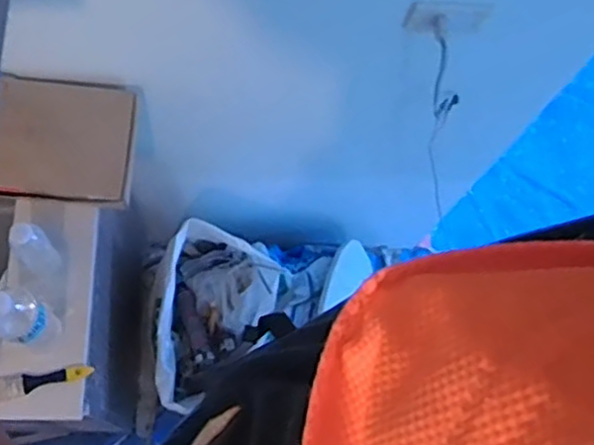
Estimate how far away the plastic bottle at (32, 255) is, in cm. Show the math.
Edge pixels: (13, 223), (53, 276)
Actual span: about 11.0 cm
Span in pixels = sqrt((53 - 13)^2 + (276 - 223)^2) = 66 px
Focal length: about 670 px
Distance = focal length * actual span / span in pixels = 670 * 11.0 / 66 = 111.7 cm
